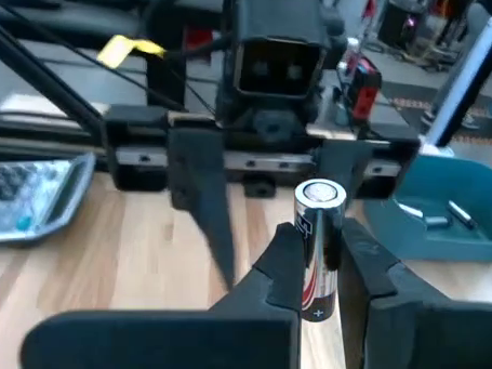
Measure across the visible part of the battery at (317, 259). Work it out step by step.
True size ≈ 4.1 cm
Edge pixels: (315, 321), (321, 179)
Apparent size = √((321 − 315)² + (321 − 179)²) = 142 px
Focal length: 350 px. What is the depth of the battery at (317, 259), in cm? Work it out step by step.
Depth = focal length × true size ÷ apparent size = 350 × 4.1 ÷ 142 = 10.1 cm
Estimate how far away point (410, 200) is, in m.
0.535
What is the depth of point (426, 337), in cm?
4.3
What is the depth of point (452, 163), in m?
0.515
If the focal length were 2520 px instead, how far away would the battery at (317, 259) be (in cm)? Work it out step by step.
Depth = focal length × true size ÷ apparent size = 2520 × 4.1 ÷ 142 = 72.8 cm
